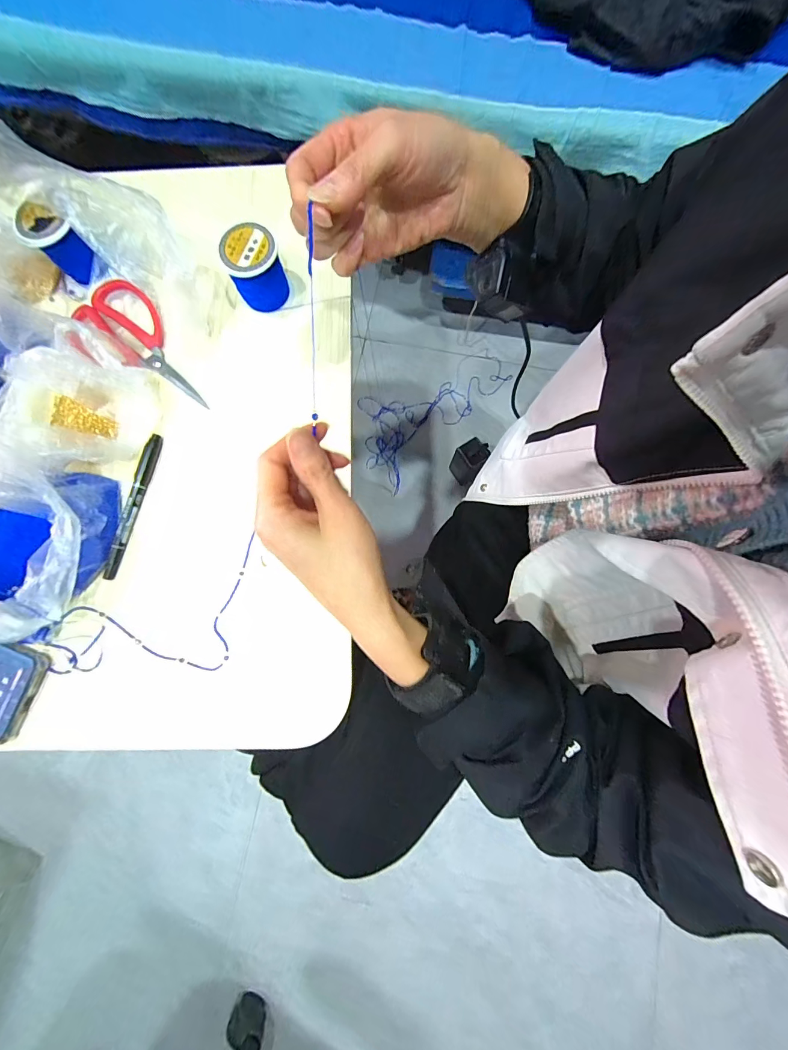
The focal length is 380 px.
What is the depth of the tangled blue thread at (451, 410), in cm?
89.0
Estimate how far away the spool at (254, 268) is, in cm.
35.7
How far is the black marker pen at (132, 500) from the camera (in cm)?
35.1
